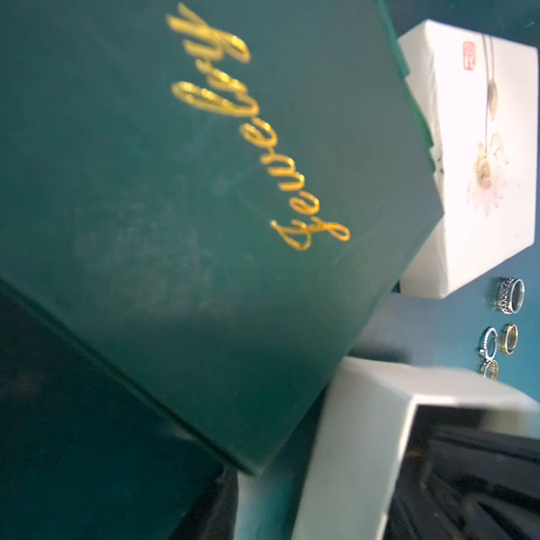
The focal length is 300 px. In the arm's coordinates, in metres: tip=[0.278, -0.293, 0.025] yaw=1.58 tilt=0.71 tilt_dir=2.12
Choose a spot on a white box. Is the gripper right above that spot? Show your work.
White box: at (455, 59)
Going straight down, the gripper lands at: (286, 434)
Error right in the image ≈ 0.051 m
Error up in the image ≈ 0.119 m
Image right, in the arm's axes = (cos(yaw), sin(yaw)) = (cos(1.58), sin(1.58)) = (-0.009, 1.000)
Image up, in the arm's axes = (-sin(yaw), cos(yaw)) = (-1.000, -0.009)
Move = error right · image right + error up · image up = 0.051 · (-0.009, 1.000) + 0.119 · (-1.000, -0.009) = (-0.119, 0.050) m
Target = tip + move = (0.278, -0.293) + (-0.119, 0.050) = (0.159, -0.243) m
Distance to move = √((-0.119)² + 0.050²) = 0.129 m
Lined up (within 0.02 m)? 0.129 ≥ 0.02, so no
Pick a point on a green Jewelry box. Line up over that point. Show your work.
Green Jewelry box: at (170, 165)
Going straight down, the gripper lands at: (286, 434)
Error right in the image ≈ -0.040 m
Error up in the image ≈ 0.072 m
Image right, in the arm's axes = (cos(yaw), sin(yaw)) = (cos(1.58), sin(1.58)) = (-0.009, 1.000)
Image up, in the arm's axes = (-sin(yaw), cos(yaw)) = (-1.000, -0.009)
Move = error right · image right + error up · image up = -0.040 · (-0.009, 1.000) + 0.072 · (-1.000, -0.009) = (-0.072, -0.041) m
Target = tip + move = (0.278, -0.293) + (-0.072, -0.041) = (0.206, -0.334) m
Distance to move = √((-0.072)² + (-0.041)²) = 0.083 m
Lined up before the move (within 0.02 m)? 0.083 ≥ 0.02, so no
